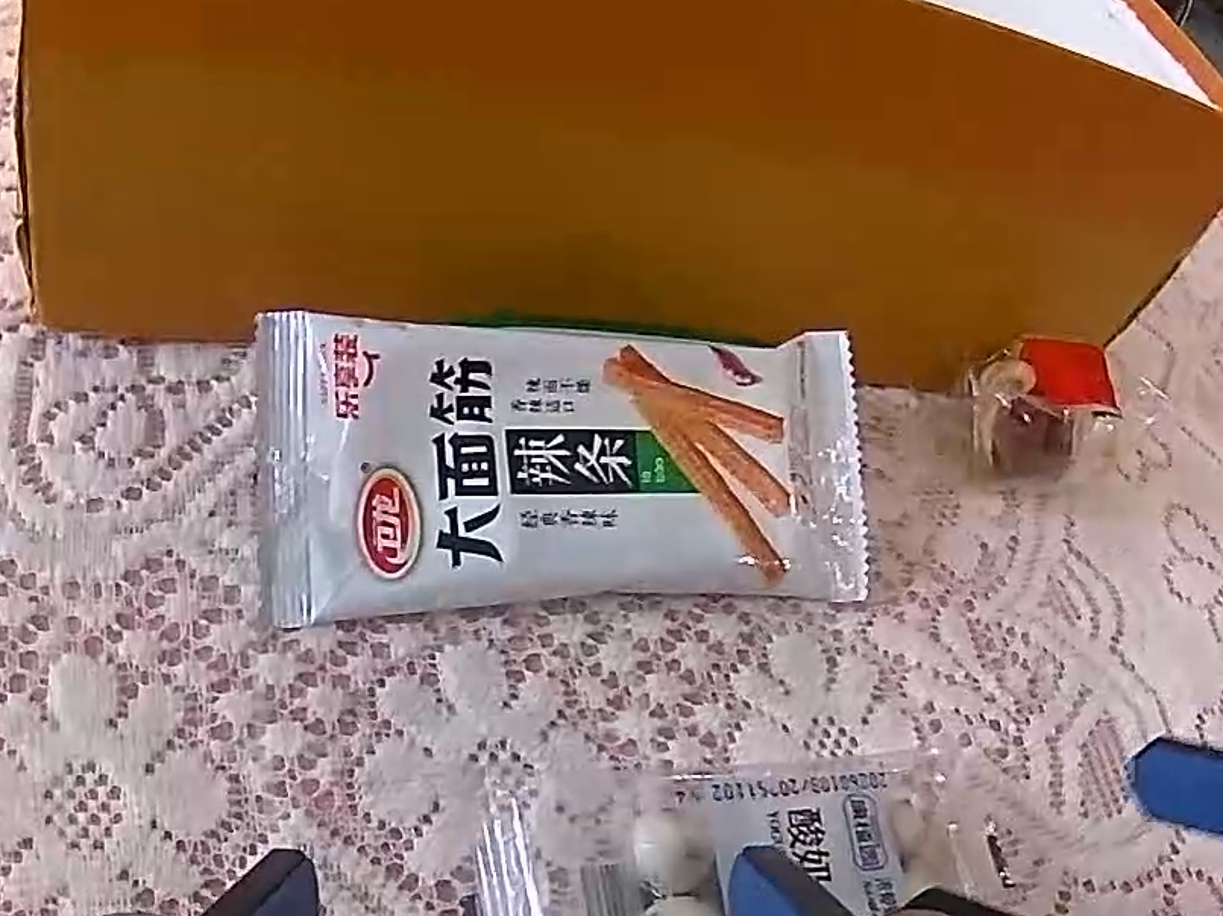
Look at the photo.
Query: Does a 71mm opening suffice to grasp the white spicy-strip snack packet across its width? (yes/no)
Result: Yes
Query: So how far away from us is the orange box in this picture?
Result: 186mm
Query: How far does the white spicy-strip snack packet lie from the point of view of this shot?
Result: 229mm
